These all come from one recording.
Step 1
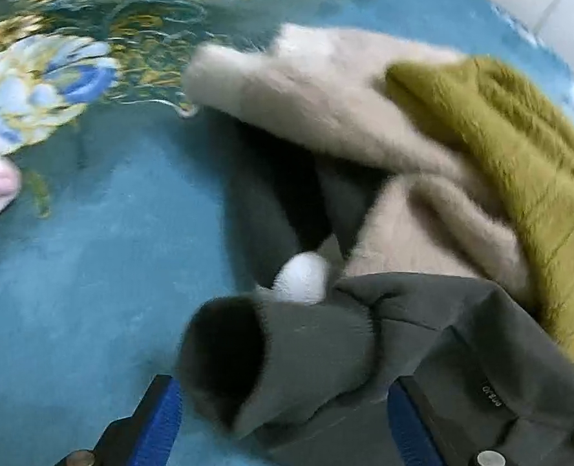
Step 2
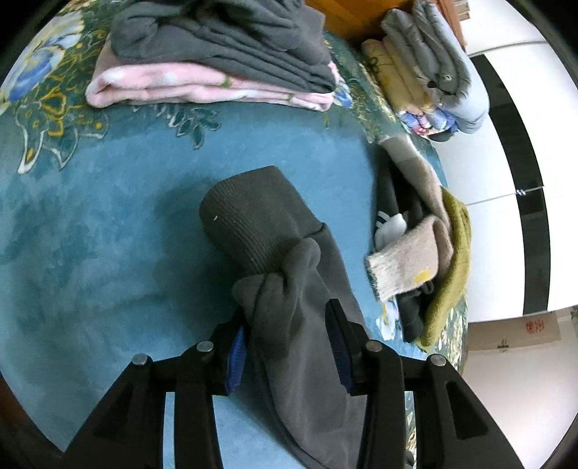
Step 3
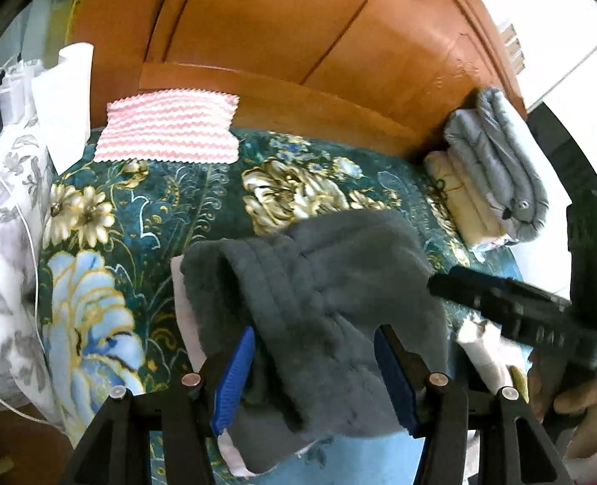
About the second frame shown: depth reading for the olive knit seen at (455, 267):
327 millimetres.
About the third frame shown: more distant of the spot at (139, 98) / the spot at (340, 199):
The spot at (340, 199).
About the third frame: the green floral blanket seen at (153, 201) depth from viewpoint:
296 millimetres.
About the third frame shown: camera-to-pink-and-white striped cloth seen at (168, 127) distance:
338 millimetres.
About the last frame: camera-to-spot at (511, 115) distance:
503 millimetres.
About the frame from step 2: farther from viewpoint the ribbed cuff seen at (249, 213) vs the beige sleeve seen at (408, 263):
The beige sleeve.
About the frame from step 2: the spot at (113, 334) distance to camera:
110 millimetres.
